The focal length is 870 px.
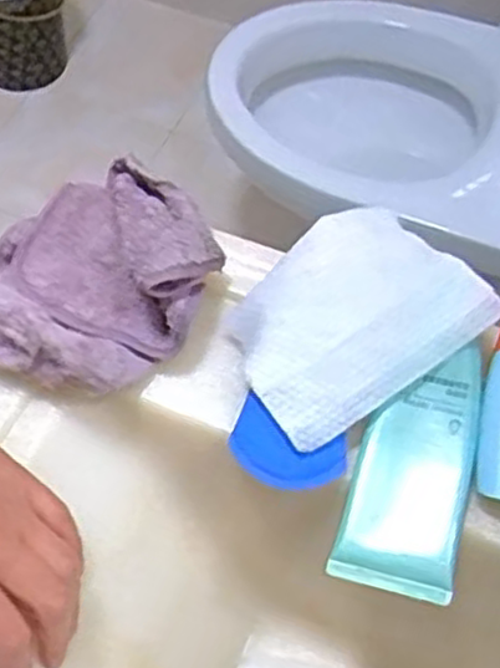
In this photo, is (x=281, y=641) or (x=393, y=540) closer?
(x=393, y=540)

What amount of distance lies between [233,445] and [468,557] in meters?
0.13

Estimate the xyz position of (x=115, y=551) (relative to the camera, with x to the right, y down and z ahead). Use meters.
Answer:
(-0.074, 0.120, 0.470)

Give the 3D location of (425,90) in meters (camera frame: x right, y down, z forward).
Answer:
(0.263, -0.362, 1.315)

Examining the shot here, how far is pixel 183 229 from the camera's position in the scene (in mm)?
462

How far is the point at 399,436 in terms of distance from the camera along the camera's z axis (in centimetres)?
43.9

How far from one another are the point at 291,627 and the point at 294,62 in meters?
1.04

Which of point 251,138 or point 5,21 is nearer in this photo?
point 251,138

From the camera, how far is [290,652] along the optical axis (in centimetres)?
52.0

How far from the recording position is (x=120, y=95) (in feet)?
5.81

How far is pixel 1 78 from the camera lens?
1.77 metres

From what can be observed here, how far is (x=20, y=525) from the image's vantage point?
0.41m

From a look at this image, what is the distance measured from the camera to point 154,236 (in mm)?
461

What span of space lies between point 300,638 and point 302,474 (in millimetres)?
144

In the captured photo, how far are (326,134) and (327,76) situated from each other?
9.9 cm

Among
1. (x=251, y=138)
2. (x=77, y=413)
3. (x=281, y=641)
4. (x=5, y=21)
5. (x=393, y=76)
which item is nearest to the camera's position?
(x=77, y=413)

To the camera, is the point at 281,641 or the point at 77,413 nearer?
the point at 77,413

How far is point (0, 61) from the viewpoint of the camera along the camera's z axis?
5.683 ft

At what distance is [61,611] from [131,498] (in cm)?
8.5

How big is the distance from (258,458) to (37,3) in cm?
144.5

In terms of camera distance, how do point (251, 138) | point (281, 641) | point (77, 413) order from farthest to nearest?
point (251, 138)
point (281, 641)
point (77, 413)

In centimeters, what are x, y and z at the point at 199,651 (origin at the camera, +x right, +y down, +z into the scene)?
(-3.0, 18.7, 50.2)

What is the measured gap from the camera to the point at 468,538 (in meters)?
0.43
